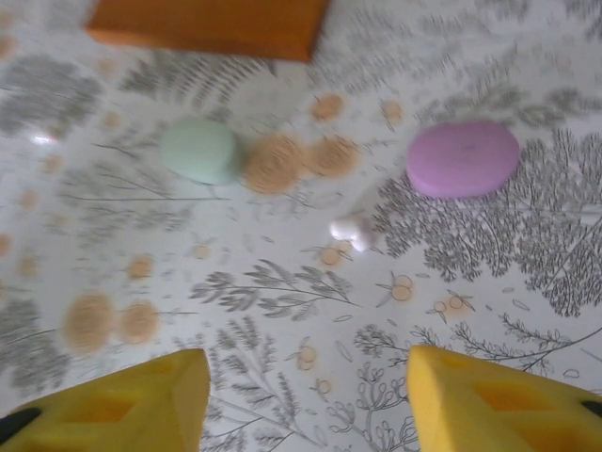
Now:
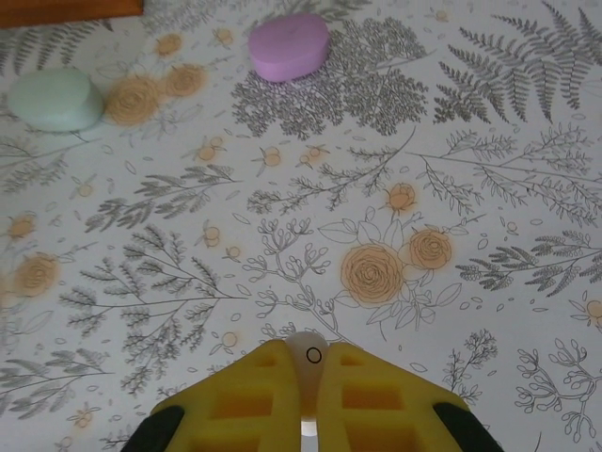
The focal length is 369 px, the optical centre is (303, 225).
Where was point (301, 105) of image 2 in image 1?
[458, 234]
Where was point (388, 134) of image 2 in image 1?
[564, 313]
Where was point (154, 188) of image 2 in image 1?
[265, 277]
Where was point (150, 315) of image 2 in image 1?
[222, 415]
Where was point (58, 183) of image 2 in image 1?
[181, 234]
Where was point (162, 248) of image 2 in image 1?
[253, 347]
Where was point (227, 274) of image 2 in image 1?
[309, 409]
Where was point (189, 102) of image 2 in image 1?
[329, 186]
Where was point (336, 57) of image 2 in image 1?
[526, 180]
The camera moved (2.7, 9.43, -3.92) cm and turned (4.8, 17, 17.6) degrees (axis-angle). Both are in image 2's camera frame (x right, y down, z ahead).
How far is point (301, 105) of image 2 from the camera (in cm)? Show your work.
In image 1: (458, 234)
Lens distortion: small
Without the rotation = (458, 234) rotated by (-4.8, -17, -17.6) degrees = (342, 235)
Parallax in y = 235 − 105 = 130 px
Pixels from centre = 235 − 225 = 10 px
Depth = (focal length × move down − pixels from centre × move ahead) ÷ parallax = (369 × 9.43 − 10 × (-3.92)) ÷ 130 = (3479.67 − (-39.2)) ÷ 130 = 3518.87 ÷ 130 = 27.1 cm
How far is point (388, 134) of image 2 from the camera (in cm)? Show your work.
In image 1: (564, 313)
Lens distortion: small
Without the rotation = (564, 313) rotated by (-4.8, -17, -17.6) degrees = (444, 273)
Parallax in y = 273 − 134 = 139 px
Pixels from centre = 273 − 225 = 48 px
Depth = (focal length × move down − pixels from centre × move ahead) ÷ parallax = (369 × 9.43 − 48 × (-3.92)) ÷ 139 = (3479.67 − (-188.16)) ÷ 139 = 3667.83 ÷ 139 = 26.4 cm
